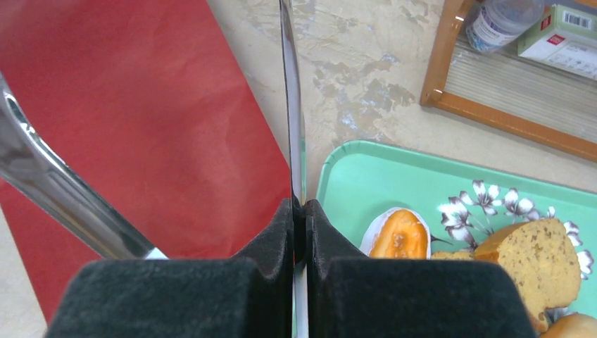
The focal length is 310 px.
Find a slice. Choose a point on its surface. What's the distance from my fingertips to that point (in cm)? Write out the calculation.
Where the fingertips would meet: pixel (301, 205), depth ≈ 15.0 cm
Slice: pixel (529, 246), depth ≈ 30.2 cm
Ahead = object depth - fingertip depth = 30.2 - 15.0 = 15.2 cm
Right of the fingertips ≈ 22.8 cm
Down from the fingertips ≈ 5.8 cm
Total distance = sqrt(ahead^2 + right^2 + down^2) = sqrt(15.2^2 + 22.8^2 + 5.8^2) = 28.0 cm
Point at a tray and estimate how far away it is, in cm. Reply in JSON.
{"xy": [378, 176], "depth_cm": 34.4}
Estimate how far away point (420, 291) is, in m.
0.033
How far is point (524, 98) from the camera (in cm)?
38.0
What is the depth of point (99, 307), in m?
0.032
